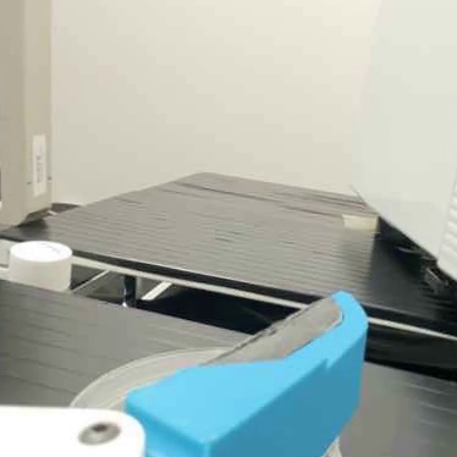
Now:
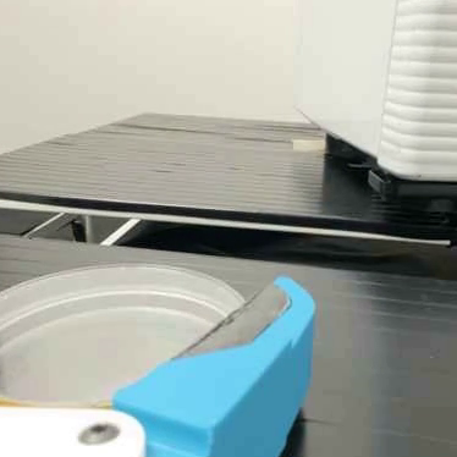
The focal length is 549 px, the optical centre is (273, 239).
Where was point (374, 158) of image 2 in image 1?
[433, 258]
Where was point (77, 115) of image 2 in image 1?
[138, 167]
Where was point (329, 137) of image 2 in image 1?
[382, 221]
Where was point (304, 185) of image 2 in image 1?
[353, 267]
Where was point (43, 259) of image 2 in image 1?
[118, 327]
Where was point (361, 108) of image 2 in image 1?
[423, 206]
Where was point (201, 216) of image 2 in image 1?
[259, 293]
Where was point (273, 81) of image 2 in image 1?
[327, 153]
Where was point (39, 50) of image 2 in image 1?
[111, 105]
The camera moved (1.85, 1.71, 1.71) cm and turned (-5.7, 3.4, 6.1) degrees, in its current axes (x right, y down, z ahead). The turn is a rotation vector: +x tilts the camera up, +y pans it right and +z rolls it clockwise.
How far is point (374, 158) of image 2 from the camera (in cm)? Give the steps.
Match in image 1: (433, 258)
Lens distortion: small
With the camera's turn undone = (433, 258) rotated by (5.7, -3.4, -6.1) degrees = (397, 188)
Disparity in y = 188 - 158 = 30 px
Pixels from centre = 188 - 239 = -51 px
Depth = (focal length * move down - pixels from centre * move ahead) / disparity = (549 * 1.71 - (-51) * 1.71) / 30 = (938.79 - (-87.21)) / 30 = 1026 / 30 = 34.2 cm
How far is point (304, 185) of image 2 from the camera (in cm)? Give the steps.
Match in image 1: (353, 267)
Lens distortion: small
With the camera's turn undone = (353, 267) rotated by (5.7, -3.4, -6.1) degrees = (320, 206)
Disparity in y = 206 - 185 = 21 px
Pixels from centre = 206 - 239 = -33 px
Depth = (focal length * move down - pixels from centre * move ahead) / disparity = (549 * 1.71 - (-33) * 1.71) / 21 = (938.79 - (-56.43)) / 21 = 995.22 / 21 = 47.4 cm
